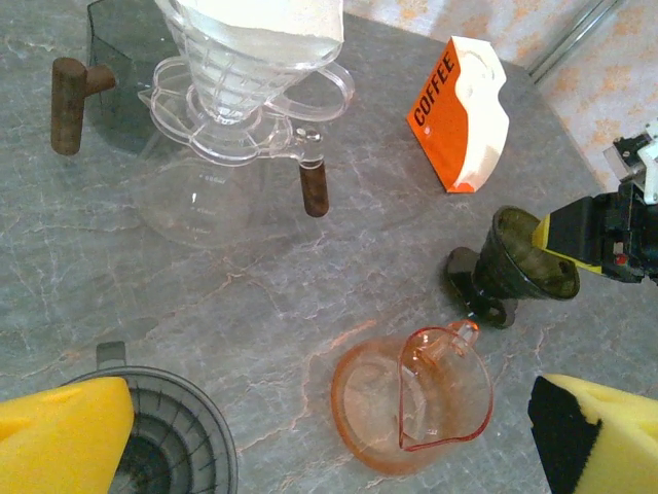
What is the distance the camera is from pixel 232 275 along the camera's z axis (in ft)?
1.111

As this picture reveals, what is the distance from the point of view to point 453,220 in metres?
0.490

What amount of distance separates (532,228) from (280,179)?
261mm

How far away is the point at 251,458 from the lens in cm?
27.6

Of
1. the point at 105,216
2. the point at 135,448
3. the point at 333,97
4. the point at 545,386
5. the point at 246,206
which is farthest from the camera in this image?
the point at 333,97

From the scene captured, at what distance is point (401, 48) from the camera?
2.154 ft

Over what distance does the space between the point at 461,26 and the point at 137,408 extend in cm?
78.7

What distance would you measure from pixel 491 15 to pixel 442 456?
2.416ft

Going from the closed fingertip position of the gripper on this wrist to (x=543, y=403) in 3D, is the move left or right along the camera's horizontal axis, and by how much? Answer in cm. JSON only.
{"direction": "right", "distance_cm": 4.7}

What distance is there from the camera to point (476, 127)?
45.4cm

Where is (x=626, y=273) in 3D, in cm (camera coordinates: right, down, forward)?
(25.8, 2.1, 34.1)

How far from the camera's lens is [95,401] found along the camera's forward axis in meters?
0.082

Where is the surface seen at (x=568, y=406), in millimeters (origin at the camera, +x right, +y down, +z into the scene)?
(48, 31, 79)

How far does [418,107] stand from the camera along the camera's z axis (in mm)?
529

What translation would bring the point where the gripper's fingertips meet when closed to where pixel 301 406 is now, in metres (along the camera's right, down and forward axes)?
(-0.018, 0.085, 0.214)

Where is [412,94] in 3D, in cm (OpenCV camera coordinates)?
(13.2, -22.9, 60.0)

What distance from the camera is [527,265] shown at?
41.6cm

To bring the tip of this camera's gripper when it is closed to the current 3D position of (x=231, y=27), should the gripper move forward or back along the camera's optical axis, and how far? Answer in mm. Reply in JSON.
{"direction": "forward", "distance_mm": 83}

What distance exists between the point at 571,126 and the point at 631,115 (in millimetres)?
108

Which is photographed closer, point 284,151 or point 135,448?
point 135,448

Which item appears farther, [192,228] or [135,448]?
[192,228]

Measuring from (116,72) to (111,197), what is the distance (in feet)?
0.316

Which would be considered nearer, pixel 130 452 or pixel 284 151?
pixel 130 452

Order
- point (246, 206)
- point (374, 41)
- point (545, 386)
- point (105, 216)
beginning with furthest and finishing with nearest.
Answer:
1. point (374, 41)
2. point (246, 206)
3. point (105, 216)
4. point (545, 386)

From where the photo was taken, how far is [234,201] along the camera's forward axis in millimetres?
377

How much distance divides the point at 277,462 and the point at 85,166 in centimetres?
27.9

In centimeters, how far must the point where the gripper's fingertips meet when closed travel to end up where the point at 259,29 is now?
16.1
